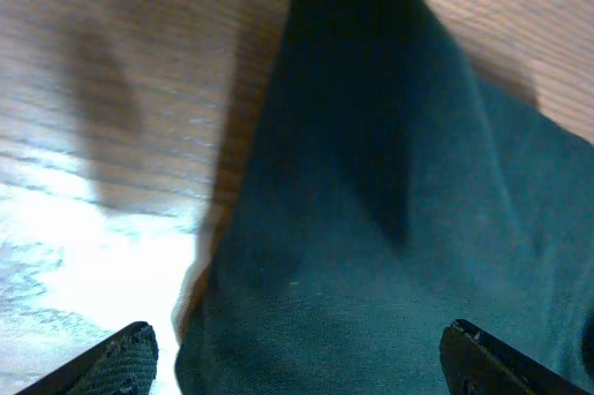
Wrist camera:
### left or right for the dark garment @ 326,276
Right

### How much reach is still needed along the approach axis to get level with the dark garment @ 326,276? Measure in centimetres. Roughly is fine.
7 cm

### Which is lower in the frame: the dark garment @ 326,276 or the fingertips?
The fingertips

